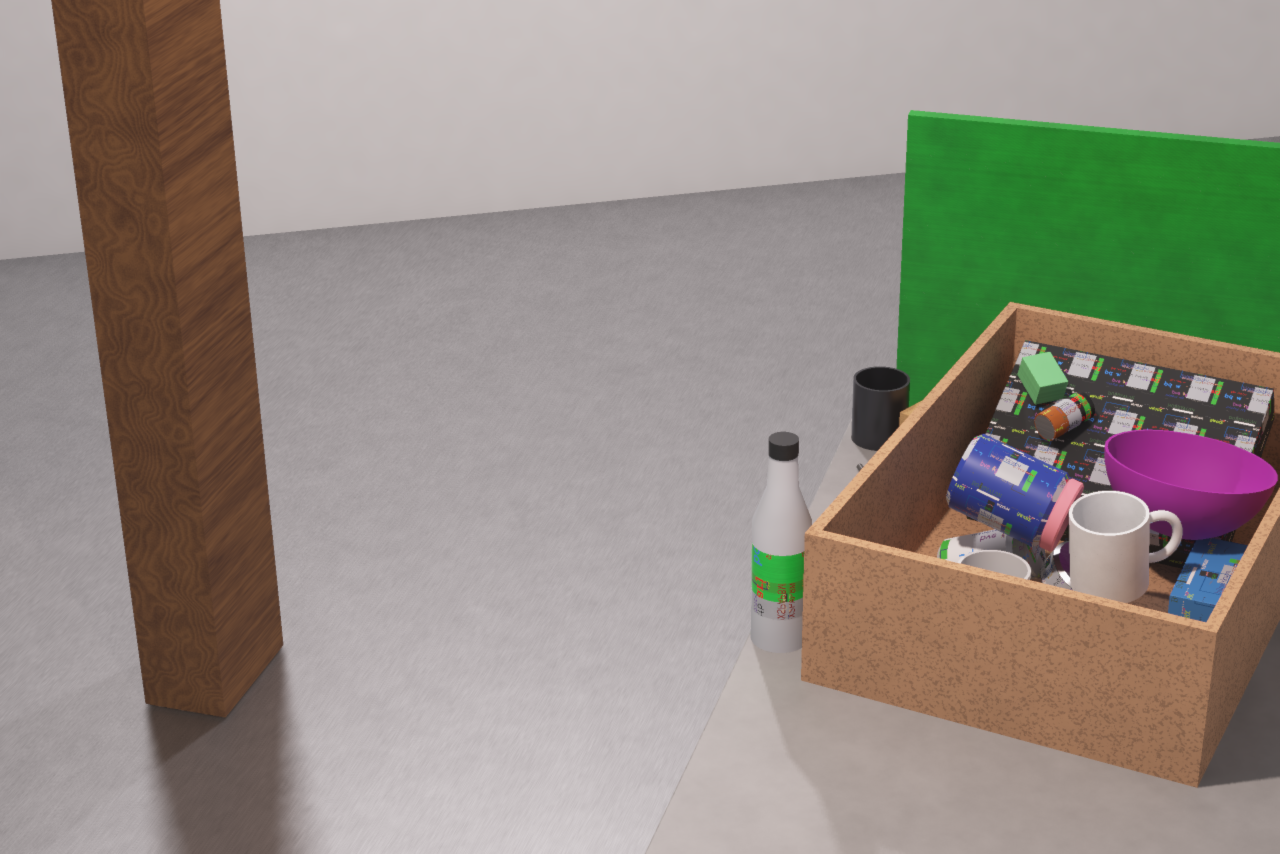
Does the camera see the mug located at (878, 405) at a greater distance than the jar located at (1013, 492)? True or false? True
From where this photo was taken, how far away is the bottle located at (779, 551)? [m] 2.26 m
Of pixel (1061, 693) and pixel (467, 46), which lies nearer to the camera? Pixel (1061, 693)
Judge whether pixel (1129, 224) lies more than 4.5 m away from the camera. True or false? False
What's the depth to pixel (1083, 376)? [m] 2.56 m
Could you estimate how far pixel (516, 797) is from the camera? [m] 3.47 m
